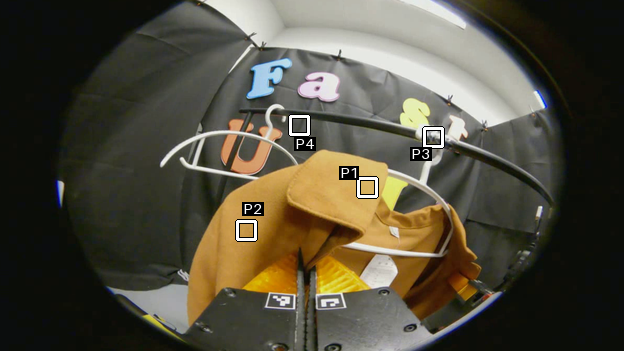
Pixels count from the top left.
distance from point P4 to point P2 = 694 mm
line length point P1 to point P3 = 135 mm
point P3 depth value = 161 mm
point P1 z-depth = 116 mm
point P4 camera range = 749 mm
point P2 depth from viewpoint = 134 mm
